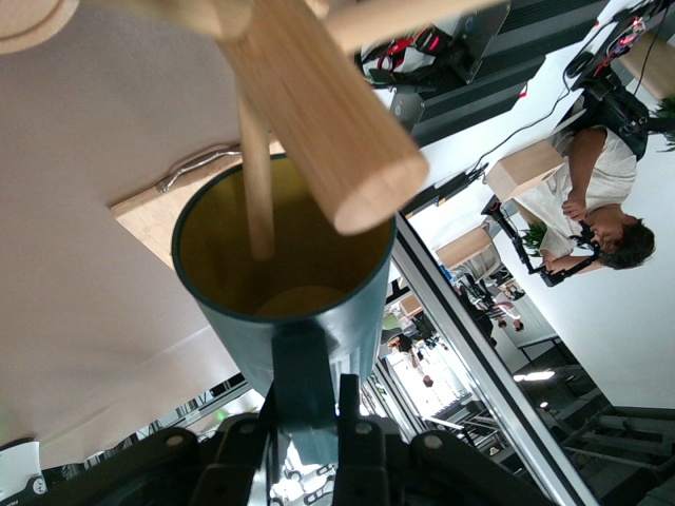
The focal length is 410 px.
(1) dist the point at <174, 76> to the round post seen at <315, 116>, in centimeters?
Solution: Best guess: 35.5 centimeters.
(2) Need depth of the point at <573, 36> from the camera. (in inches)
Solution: Close to 24.7 inches.
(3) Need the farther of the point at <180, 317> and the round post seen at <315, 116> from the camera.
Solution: It's the point at <180, 317>.
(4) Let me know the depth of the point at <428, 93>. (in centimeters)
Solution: Looks like 56.3 centimeters.
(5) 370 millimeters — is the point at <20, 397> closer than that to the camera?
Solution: no
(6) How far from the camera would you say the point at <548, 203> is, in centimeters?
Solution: 180.4 centimeters.
